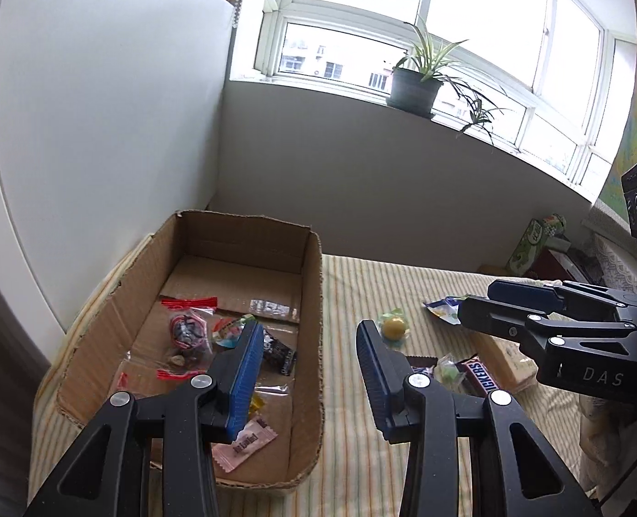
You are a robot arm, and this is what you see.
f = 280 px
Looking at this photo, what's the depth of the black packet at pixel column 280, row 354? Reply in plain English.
23.0 cm, roughly.

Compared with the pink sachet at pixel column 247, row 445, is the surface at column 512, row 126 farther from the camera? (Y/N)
Y

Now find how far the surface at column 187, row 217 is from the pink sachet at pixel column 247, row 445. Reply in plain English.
Looks like 24.6 cm.

